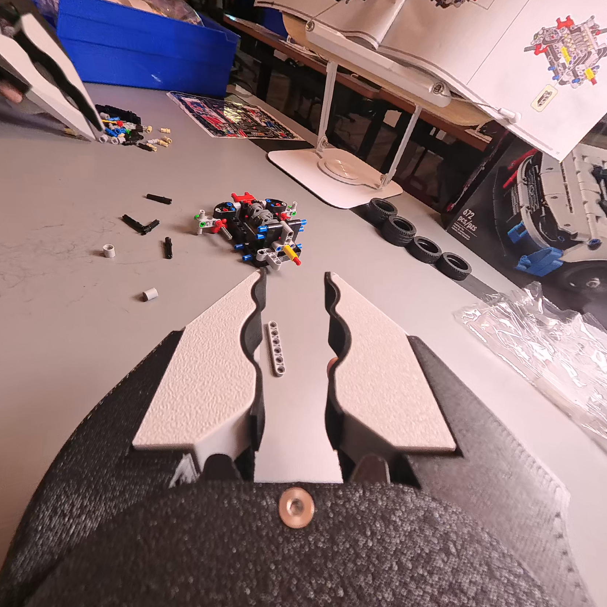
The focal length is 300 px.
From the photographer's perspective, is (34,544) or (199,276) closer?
(34,544)

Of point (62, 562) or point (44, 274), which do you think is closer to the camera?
point (62, 562)

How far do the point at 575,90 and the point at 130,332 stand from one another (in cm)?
47.9

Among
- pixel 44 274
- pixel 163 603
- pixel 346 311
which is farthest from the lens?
pixel 44 274

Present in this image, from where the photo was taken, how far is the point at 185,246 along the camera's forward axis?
26.9 centimetres

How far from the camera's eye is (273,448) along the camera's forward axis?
0.175 meters

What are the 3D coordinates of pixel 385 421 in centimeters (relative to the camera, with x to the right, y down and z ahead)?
(1.9, 2.7, 6.8)

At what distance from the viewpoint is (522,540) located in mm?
50

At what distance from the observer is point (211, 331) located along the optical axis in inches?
3.69

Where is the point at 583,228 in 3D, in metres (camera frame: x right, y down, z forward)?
(0.337, -0.091, 0.363)

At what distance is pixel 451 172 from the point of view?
1.889 meters

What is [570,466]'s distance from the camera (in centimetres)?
23.8

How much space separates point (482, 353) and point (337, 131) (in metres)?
2.581

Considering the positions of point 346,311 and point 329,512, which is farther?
point 346,311

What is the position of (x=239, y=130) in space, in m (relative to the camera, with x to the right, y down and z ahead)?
(-0.112, -0.299, 0.506)

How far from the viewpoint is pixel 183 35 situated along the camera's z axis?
476 mm

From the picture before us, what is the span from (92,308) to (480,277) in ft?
1.464

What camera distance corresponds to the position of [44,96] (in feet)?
0.930

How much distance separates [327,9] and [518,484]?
515 mm

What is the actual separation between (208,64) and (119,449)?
2.229 feet

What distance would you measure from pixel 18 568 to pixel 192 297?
7.79 inches

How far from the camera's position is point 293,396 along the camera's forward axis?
20.3 centimetres

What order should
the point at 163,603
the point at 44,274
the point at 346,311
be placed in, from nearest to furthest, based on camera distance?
the point at 163,603 → the point at 346,311 → the point at 44,274
